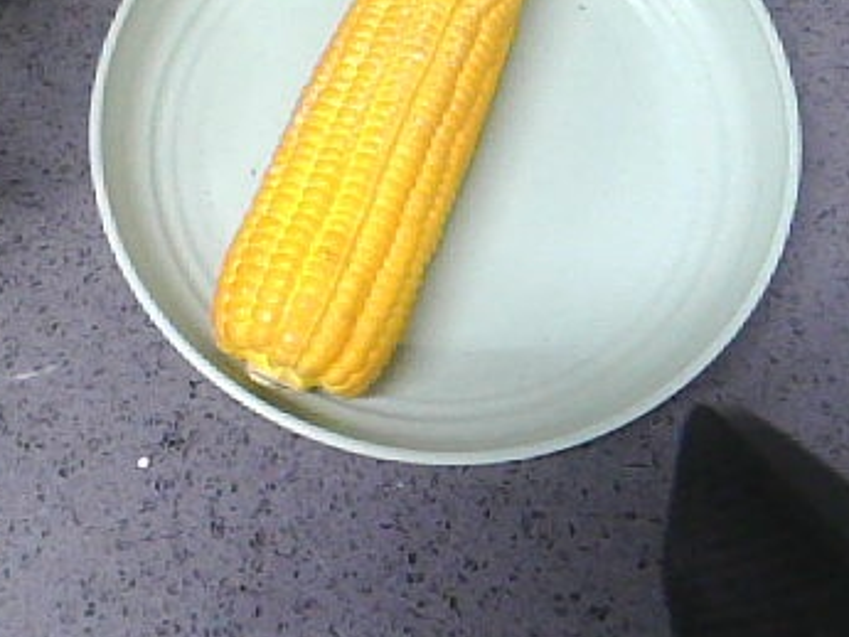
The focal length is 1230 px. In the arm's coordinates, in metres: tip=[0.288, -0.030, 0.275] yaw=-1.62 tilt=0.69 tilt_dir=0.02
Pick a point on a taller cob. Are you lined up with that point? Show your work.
Taller cob: pixel (343, 229)
Spot straight below the gripper: (342, 562)
Error right in the image ~ -0.001 m
Error up in the image ~ 0.077 m
Image right, in the arm's axes = (cos(yaw), sin(yaw)) = (cos(-1.62), sin(-1.62)) = (-0.049, -0.999)
Image up, in the arm's axes = (-sin(yaw), cos(yaw)) = (0.999, -0.049)
Move = error right * image right + error up * image up = -0.001 * (-0.049, -0.999) + 0.077 * (0.999, -0.049) = (0.077, -0.003) m
Target = tip + move = (0.288, -0.030) + (0.077, -0.003) = (0.365, -0.033) m
Distance to move = sqrt(0.077**2 + (-0.003)**2) = 0.077 m
Lined up (within 0.02 m)? 0.077 >= 0.02, so no
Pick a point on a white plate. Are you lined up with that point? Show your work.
White plate: pixel (616, 234)
Spot straight below the gripper: (342, 562)
Error right in the image ~ 0.077 m
Error up in the image ~ 0.090 m
Image right, in the arm's axes = (cos(yaw), sin(yaw)) = (cos(-1.62), sin(-1.62)) = (-0.049, -0.999)
Image up, in the arm's axes = (-sin(yaw), cos(yaw)) = (0.999, -0.049)
Move = error right * image right + error up * image up = 0.077 * (-0.049, -0.999) + 0.090 * (0.999, -0.049) = (0.086, -0.081) m
Target = tip + move = (0.288, -0.030) + (0.086, -0.081) = (0.374, -0.111) m
Distance to move = sqrt(0.086**2 + (-0.081)**2) = 0.118 m
Lined up (within 0.02 m)? 0.118 >= 0.02, so no
